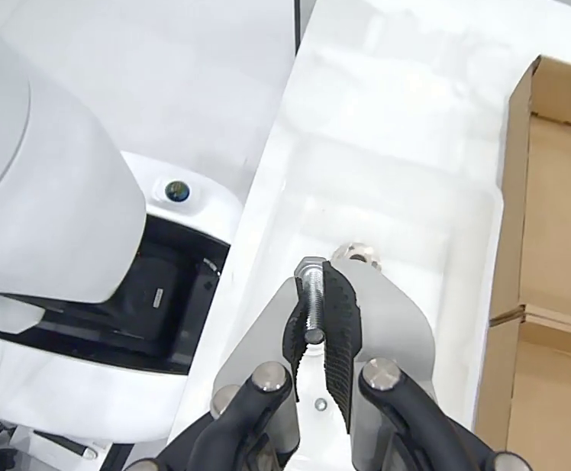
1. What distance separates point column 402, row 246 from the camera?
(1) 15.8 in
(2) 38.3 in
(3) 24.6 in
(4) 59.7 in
1
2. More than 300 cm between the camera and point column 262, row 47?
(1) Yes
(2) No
2
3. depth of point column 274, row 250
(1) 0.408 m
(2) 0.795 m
1
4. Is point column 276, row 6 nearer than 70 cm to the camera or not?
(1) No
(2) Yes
1
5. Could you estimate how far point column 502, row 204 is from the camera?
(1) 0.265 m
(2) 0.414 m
2
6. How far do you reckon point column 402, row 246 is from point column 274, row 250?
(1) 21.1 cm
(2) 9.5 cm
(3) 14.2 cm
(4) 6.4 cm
3
